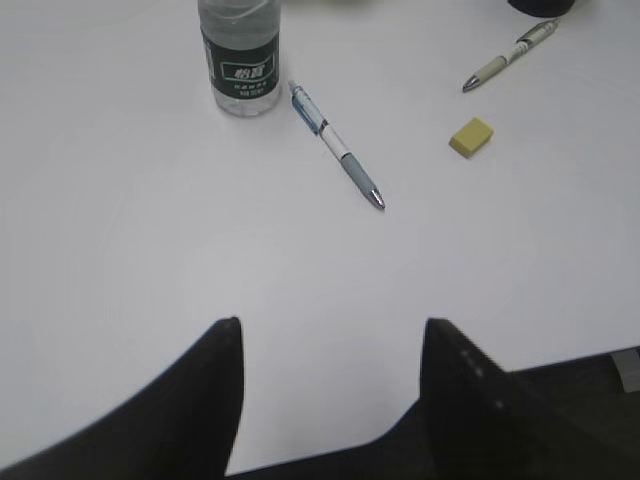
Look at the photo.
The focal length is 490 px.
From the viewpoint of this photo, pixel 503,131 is 437 millimetres away.
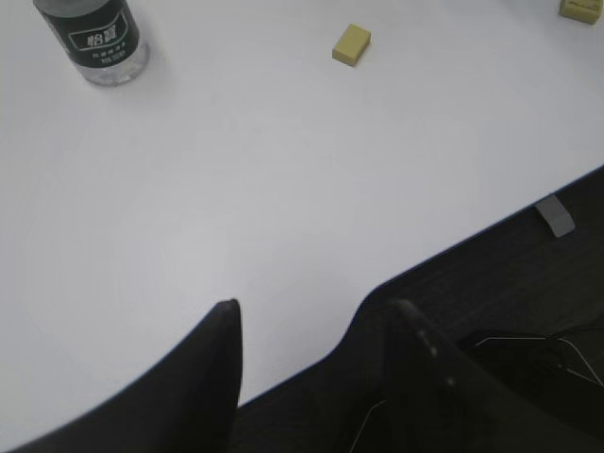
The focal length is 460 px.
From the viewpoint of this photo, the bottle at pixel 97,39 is 326 millimetres away.
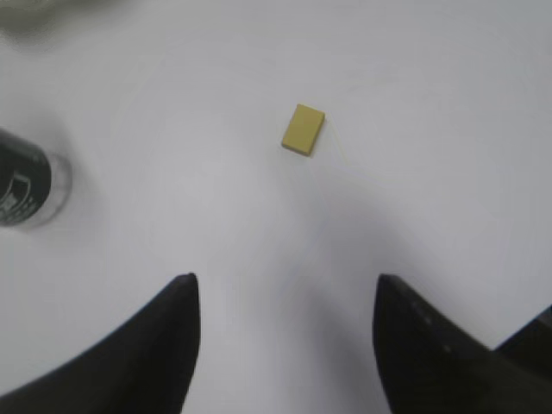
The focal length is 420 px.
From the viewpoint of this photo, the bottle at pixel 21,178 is 249 millimetres away.
